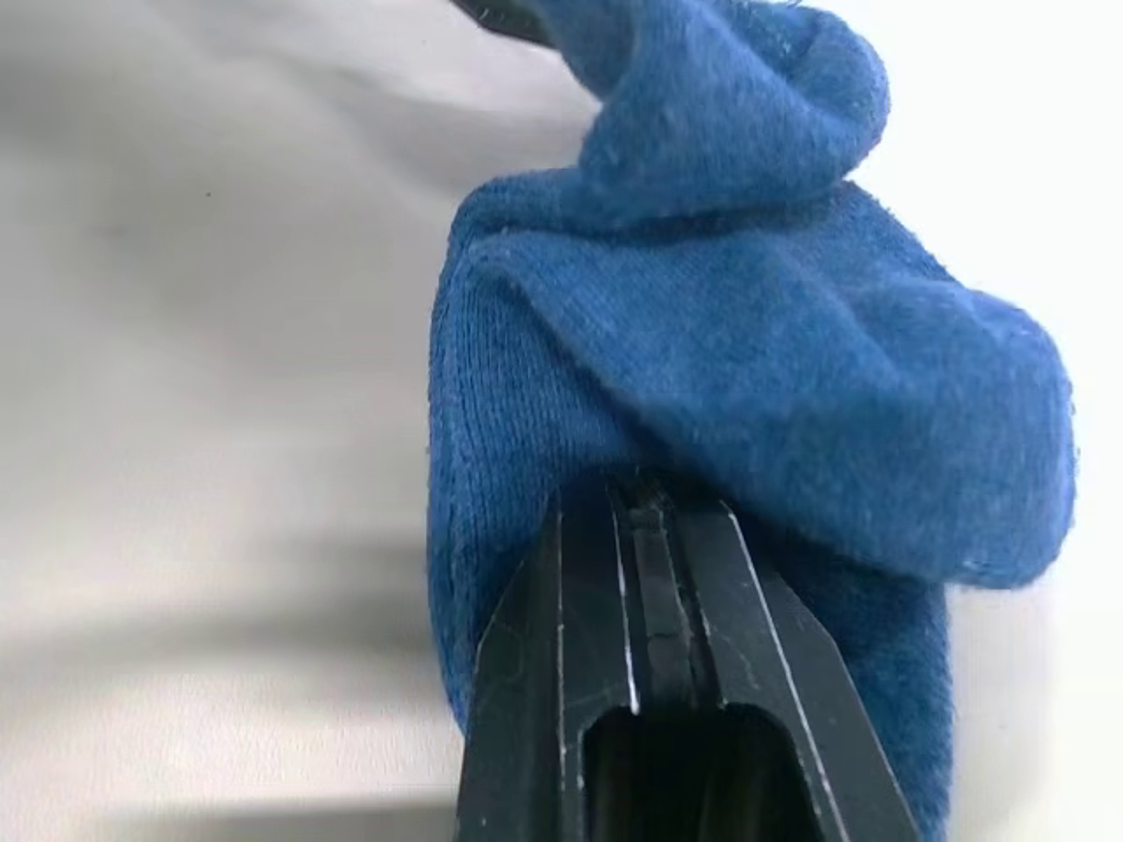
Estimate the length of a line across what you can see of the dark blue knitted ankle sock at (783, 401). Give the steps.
Real size ~ 7.8 cm
Edge pixels: (433, 314), (1073, 474)
Size in pixels = sqrt((1073 - 433)**2 + (474 - 314)**2) = 660 px
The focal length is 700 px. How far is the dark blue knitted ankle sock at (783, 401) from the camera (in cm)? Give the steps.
Depth = focal length * real size / size in pixels = 700 * 7.8 / 660 = 8.3 cm
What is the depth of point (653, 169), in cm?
8.1
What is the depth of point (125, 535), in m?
0.09
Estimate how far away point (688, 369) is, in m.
0.08
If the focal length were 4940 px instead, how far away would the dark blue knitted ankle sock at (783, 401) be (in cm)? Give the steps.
Depth = focal length * real size / size in pixels = 4940 * 7.8 / 660 = 58.4 cm
